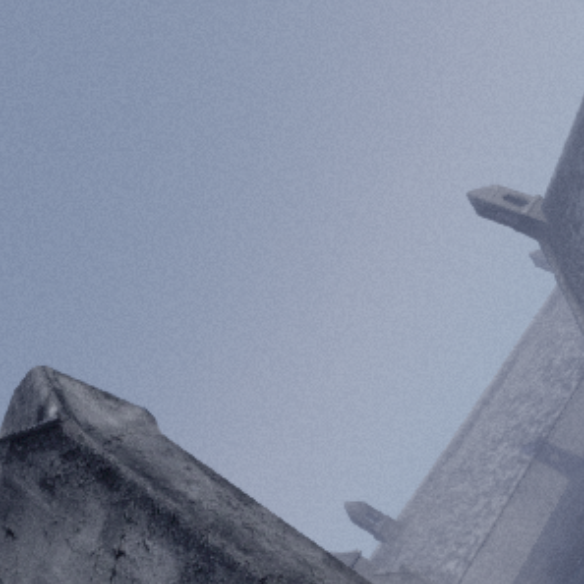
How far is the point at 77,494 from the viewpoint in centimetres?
271

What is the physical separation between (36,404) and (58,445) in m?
0.30

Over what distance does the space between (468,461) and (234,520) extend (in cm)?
5408

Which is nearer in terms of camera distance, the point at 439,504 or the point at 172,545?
the point at 172,545

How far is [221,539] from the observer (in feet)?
7.89

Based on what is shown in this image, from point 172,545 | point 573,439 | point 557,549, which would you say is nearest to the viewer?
point 172,545

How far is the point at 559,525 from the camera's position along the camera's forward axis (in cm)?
3645

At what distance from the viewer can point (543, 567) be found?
32.0 metres

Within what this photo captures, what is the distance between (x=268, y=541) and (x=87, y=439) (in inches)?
36.3

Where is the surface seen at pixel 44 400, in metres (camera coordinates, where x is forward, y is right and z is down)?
(2.89, -1.21, 0.53)

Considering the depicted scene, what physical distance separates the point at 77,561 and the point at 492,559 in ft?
153

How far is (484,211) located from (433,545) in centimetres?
2447

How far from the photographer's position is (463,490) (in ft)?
164

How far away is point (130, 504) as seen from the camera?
2.58 meters

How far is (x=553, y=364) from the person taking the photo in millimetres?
57532

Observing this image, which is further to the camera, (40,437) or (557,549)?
(557,549)

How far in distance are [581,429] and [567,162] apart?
24432 millimetres

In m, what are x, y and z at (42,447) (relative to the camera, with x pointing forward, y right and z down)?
(2.78, -1.19, 0.74)

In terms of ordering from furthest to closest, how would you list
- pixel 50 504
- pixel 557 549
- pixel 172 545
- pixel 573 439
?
pixel 573 439
pixel 557 549
pixel 50 504
pixel 172 545

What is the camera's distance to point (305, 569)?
2.48 metres

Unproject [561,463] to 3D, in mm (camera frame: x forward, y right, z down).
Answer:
(48448, 19721, 13118)

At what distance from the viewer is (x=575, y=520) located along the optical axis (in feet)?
104
